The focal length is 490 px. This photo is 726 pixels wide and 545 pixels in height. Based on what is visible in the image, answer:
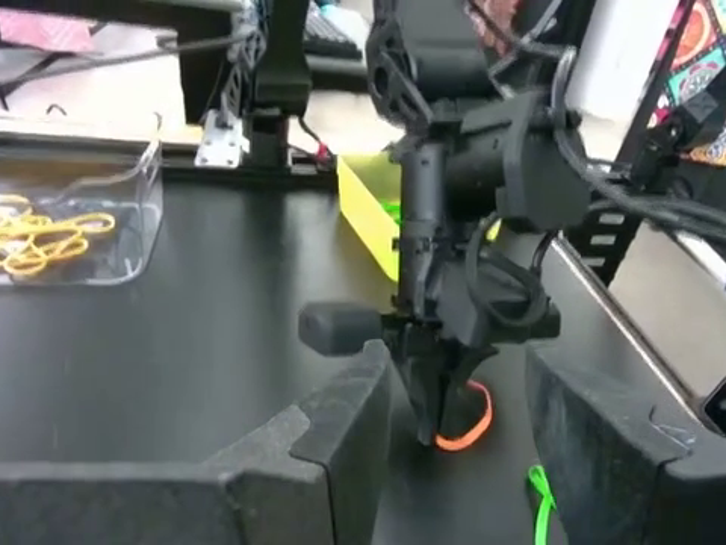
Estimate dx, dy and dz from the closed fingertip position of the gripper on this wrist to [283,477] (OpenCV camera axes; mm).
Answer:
(-29, -2, -63)

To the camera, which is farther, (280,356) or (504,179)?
(280,356)

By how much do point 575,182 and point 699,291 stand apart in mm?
2353

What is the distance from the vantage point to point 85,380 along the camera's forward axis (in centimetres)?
36.5

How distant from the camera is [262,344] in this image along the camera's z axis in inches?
16.22

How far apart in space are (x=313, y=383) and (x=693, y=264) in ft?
8.515

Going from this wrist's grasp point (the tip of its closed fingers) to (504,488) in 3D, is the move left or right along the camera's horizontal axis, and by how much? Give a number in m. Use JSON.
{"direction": "right", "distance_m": 0.074}

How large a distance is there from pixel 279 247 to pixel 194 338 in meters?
0.150

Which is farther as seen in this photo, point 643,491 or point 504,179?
point 504,179

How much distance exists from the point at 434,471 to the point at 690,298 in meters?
2.218

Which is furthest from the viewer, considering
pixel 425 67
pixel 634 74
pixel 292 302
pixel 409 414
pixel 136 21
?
pixel 634 74

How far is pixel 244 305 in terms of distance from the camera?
448 mm

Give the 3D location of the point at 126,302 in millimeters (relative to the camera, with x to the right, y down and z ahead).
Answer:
(-199, 25, 437)

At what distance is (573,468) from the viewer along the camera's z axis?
0.077 meters

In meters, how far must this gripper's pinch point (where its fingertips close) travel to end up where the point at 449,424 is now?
0.271

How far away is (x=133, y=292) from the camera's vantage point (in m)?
0.446

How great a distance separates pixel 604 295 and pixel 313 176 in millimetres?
386

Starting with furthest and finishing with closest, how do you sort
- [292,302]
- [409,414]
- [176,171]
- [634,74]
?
[634,74] → [176,171] → [292,302] → [409,414]

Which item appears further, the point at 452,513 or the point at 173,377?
the point at 173,377

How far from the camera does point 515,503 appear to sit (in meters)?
0.315

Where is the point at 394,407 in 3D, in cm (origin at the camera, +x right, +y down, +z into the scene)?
(2.4, 10.3, 37.1)

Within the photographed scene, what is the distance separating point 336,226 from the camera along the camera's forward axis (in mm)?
576

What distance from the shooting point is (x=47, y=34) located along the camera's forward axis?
3543mm

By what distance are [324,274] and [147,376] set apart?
0.186 meters

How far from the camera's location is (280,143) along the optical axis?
0.633m

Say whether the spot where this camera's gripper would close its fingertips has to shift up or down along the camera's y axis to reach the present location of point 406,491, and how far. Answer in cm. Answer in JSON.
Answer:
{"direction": "down", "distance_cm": 12.3}

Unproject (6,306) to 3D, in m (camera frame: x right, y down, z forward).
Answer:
(-0.281, 0.027, 0.418)
